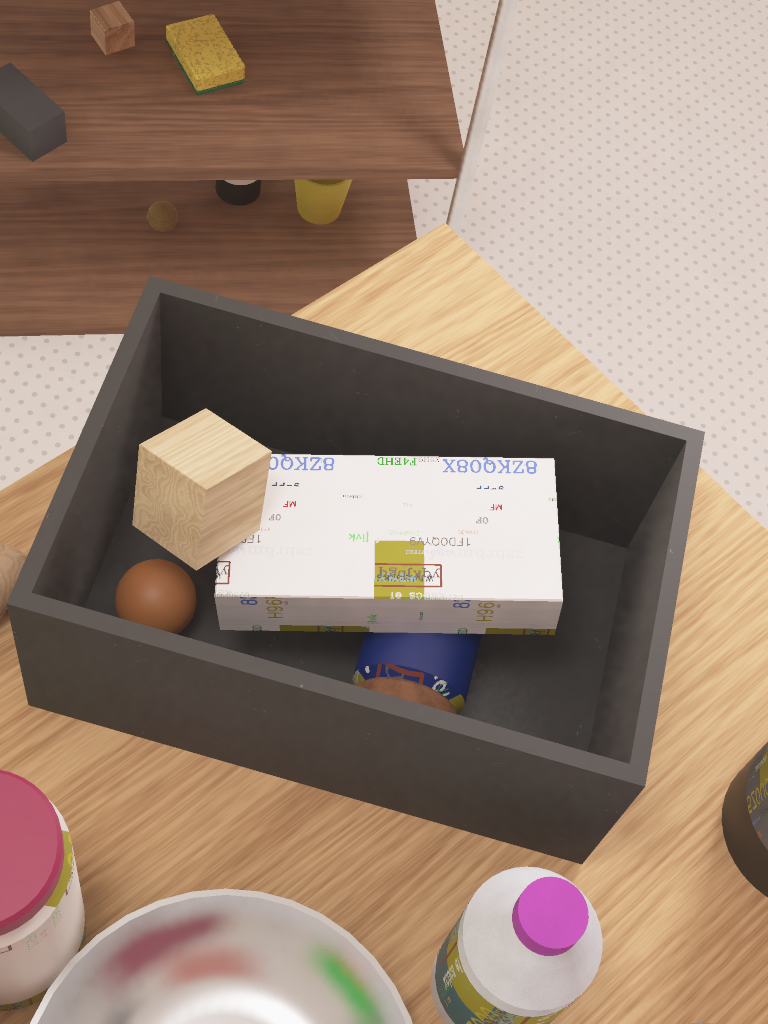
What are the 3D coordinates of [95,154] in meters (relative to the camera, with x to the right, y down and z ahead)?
(-0.316, -0.391, 1.628)

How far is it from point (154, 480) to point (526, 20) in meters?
1.744

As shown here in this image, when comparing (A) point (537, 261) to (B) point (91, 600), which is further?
(A) point (537, 261)

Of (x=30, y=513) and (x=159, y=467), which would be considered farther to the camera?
(x=30, y=513)

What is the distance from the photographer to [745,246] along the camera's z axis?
2.078 metres

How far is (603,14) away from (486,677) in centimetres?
171.9

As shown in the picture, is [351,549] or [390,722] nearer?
[390,722]

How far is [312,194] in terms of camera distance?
192.2cm

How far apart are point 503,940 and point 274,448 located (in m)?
0.343

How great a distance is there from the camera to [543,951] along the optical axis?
617 millimetres

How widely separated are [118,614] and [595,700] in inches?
10.33

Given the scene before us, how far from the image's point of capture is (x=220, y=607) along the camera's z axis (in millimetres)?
733

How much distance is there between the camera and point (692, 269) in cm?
204.4

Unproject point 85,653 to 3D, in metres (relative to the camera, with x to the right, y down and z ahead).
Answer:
(-0.140, 0.067, 0.700)

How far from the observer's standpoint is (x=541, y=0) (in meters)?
2.278

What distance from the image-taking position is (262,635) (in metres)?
0.810

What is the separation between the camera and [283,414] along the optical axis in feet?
2.750
